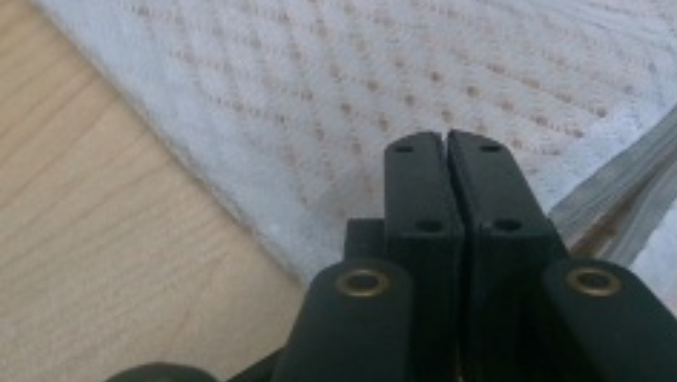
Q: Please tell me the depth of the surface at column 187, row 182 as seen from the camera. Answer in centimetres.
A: 12.4 cm, roughly.
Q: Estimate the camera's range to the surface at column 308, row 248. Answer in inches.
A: Looks like 4.5 in.
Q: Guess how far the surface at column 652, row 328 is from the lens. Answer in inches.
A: 2.5 in, roughly.
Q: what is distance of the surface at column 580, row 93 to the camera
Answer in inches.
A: Approximately 4.8 in.
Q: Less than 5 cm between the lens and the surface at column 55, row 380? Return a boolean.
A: false
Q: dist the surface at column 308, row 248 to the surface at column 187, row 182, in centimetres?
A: Around 2.8 cm.
